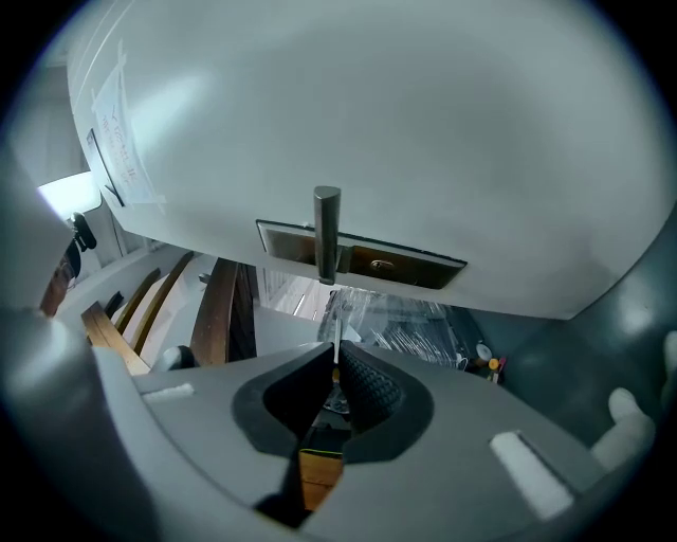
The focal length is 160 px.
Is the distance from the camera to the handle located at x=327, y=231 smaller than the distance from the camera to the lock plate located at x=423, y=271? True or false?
True.
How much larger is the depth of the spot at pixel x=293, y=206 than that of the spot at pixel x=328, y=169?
4.4 cm.
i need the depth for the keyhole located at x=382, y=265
23.1 cm.
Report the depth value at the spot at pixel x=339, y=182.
16.3 cm.
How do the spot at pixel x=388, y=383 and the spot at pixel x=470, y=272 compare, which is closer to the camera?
The spot at pixel x=388, y=383.
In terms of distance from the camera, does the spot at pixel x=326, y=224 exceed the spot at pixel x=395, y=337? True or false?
False.
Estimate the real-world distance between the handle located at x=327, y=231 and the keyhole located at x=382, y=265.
12.5 cm.
